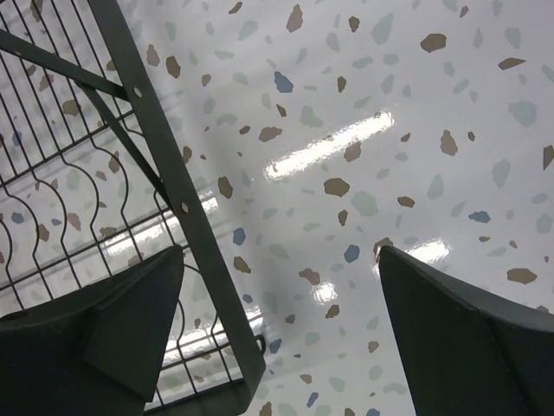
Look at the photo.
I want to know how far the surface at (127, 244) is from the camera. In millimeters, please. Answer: 326 millimeters.
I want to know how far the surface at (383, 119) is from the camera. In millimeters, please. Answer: 276 millimeters.
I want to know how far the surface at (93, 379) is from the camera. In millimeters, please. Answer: 79 millimeters.
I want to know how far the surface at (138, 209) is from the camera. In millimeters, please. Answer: 321 millimeters.
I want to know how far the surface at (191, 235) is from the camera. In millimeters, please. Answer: 252 millimeters.
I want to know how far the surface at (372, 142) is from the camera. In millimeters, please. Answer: 279 millimeters.
